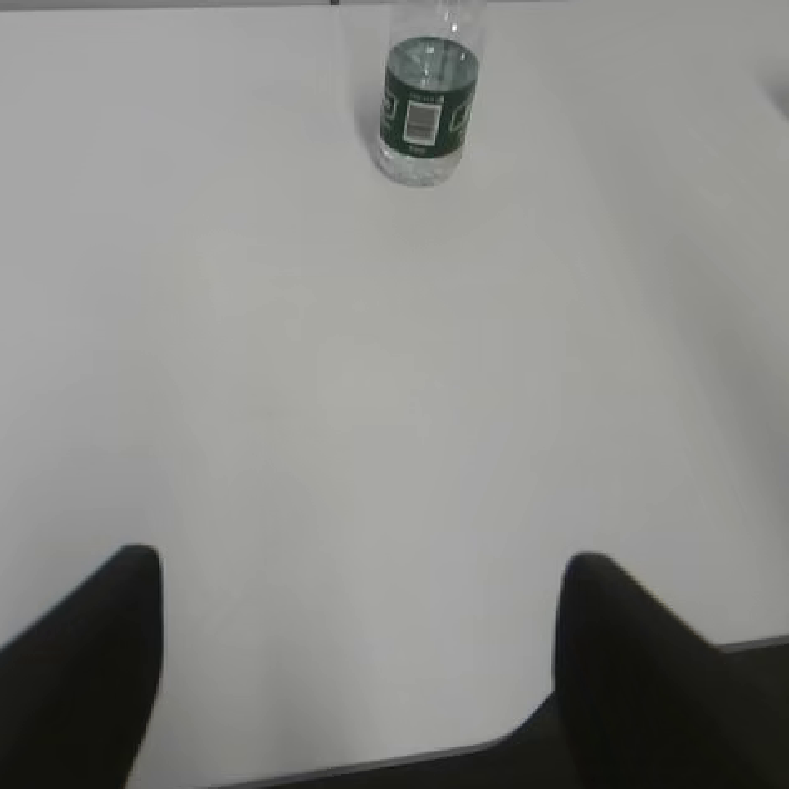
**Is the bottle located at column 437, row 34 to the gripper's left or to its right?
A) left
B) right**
B

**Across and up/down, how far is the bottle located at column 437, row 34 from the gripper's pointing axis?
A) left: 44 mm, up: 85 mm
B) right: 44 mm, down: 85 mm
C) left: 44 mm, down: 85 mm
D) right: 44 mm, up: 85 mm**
D

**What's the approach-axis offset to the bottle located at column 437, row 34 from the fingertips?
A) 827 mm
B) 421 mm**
B

